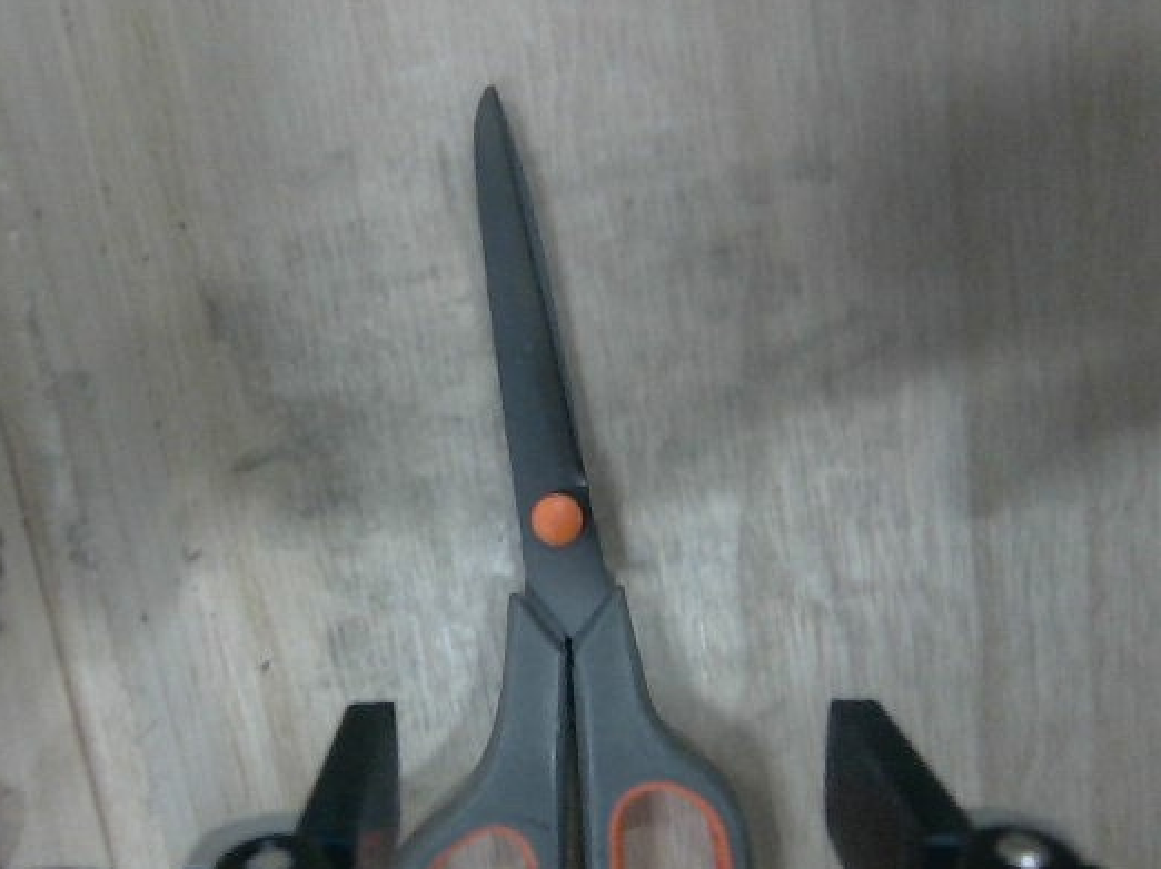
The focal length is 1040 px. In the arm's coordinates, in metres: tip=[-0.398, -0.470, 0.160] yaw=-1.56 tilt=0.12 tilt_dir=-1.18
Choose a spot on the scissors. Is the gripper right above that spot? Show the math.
Scissors: pixel (574, 678)
Where the gripper would land: (580, 650)
Offset right in the picture ≈ -0.001 m
Offset up in the picture ≈ -0.006 m
Picture right, in the arm's axes = (cos(yaw), sin(yaw)) = (cos(-1.56), sin(-1.56)) = (0.011, -1.000)
Picture up, in the arm's axes = (-sin(yaw), cos(yaw)) = (1.000, 0.011)
Move = offset right * picture right + offset up * picture up = -0.001 * (0.011, -1.000) + (-0.006) * (1.000, 0.011) = (-0.006, 0.001) m
Target = tip + move = (-0.398, -0.470) + (-0.006, 0.001) = (-0.404, -0.469) m
Length of the move = sqrt((-0.006)^2 + 0.001^2) = 0.006 m
Lined up (within 0.02 m)? 0.006 < 0.02, so yes
